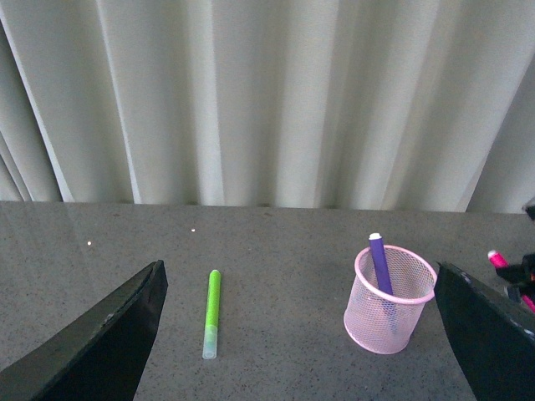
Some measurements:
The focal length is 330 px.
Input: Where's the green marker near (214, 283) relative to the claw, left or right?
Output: Left.
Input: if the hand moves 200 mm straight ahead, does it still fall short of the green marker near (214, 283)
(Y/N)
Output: Y.
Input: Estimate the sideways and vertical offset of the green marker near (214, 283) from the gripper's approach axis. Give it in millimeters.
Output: 82 mm to the left, 255 mm down.
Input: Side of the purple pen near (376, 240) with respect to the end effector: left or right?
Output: Right.
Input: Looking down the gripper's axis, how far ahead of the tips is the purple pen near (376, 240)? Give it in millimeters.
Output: Approximately 237 mm.
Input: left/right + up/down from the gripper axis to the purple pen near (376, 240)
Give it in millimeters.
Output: 118 mm to the right, 159 mm down.
